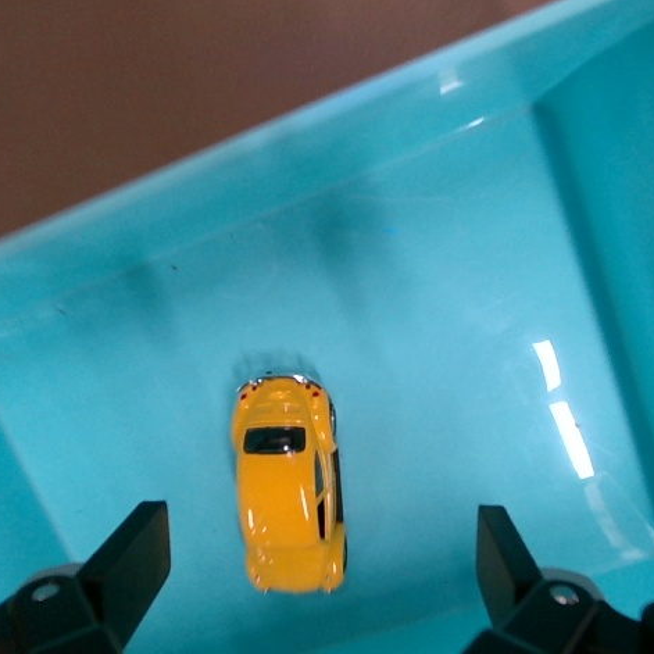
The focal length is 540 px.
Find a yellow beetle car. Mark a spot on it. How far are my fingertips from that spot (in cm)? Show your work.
Where the fingertips would meet: at (327, 518), depth ≈ 16.4 cm
Yellow beetle car: at (288, 503), depth ≈ 22.7 cm
Ahead = object depth − fingertip depth = 22.7 − 16.4 = 6.3 cm
Right of the fingertips ≈ -2.1 cm
Down from the fingertips ≈ 1.7 cm
Straight-line distance = √(ahead² + right² + down²) = √(6.3² + (-2.1)² + 1.7²) = 6.9 cm
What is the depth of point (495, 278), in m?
0.236
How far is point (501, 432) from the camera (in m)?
0.250
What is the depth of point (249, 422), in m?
0.228
